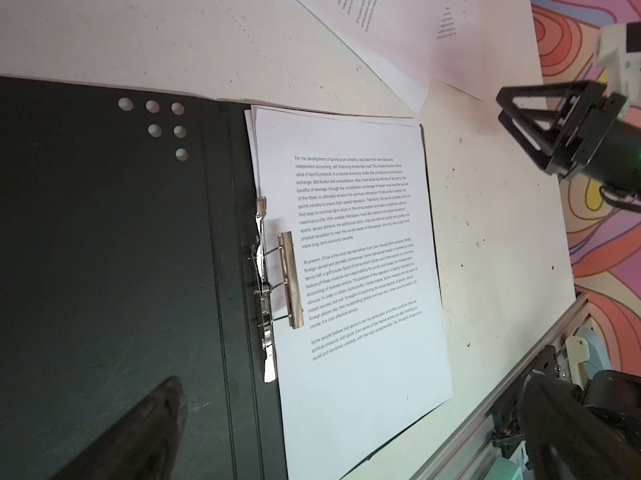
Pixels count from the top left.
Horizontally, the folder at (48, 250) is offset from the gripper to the left.
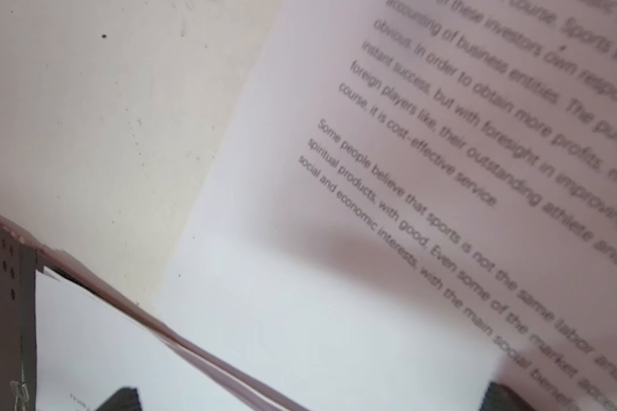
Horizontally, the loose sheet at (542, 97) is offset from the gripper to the right.
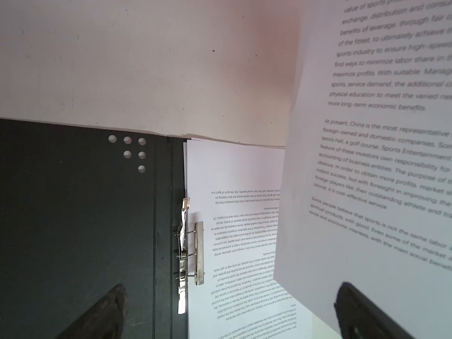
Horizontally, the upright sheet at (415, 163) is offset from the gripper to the right.
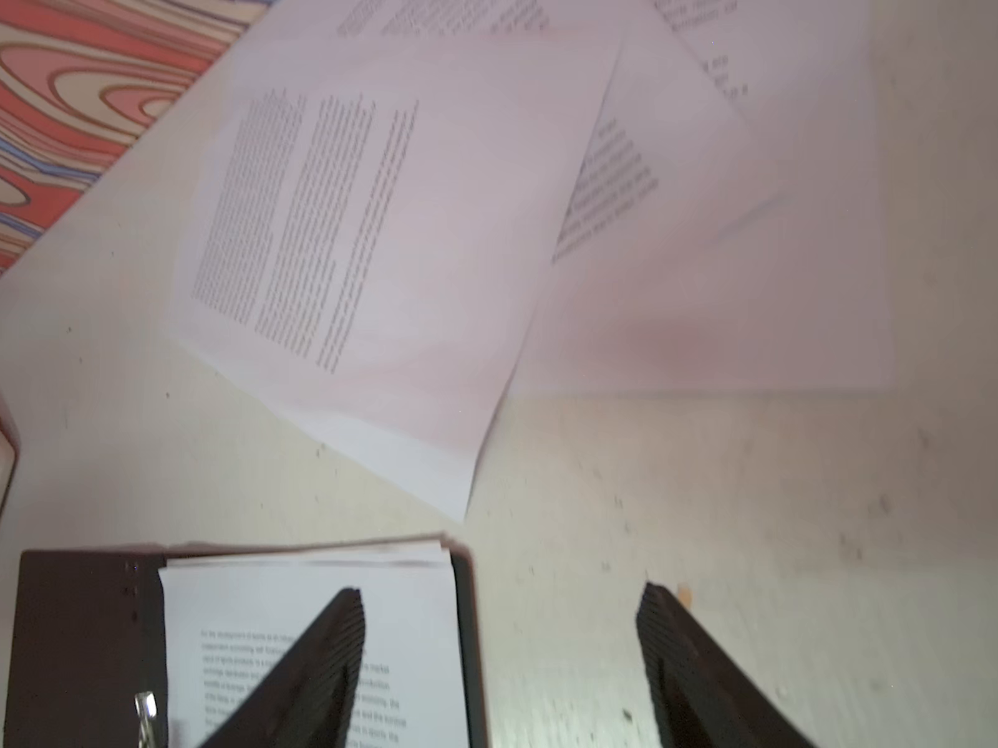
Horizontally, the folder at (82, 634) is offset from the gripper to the left.
